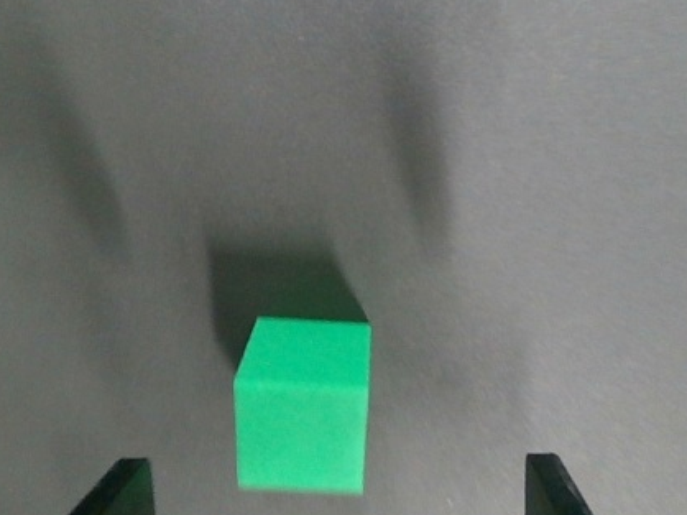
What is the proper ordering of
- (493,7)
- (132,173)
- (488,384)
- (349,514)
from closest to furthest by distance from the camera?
(493,7) → (132,173) → (488,384) → (349,514)

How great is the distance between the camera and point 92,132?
0.567 feet

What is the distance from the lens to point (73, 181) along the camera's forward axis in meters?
0.179

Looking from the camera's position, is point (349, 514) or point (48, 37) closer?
point (48, 37)

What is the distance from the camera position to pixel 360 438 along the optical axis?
16.9cm

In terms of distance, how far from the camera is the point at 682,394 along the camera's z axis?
0.195 m

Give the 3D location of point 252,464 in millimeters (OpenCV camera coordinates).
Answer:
(-24, 56, 174)

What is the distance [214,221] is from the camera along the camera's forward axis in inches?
7.14

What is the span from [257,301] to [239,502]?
0.257 ft

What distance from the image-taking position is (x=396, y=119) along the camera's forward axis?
0.167 metres

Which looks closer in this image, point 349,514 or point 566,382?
point 566,382

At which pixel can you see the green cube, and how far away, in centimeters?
[301, 405], 16.7 centimeters

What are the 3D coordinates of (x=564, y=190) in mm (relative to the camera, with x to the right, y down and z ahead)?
(61, -19, 171)

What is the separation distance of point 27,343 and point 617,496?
0.654 ft

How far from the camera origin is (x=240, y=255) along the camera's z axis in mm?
185

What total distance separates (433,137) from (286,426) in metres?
0.086

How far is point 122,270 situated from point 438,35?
110mm

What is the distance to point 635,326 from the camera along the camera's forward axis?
0.613 feet
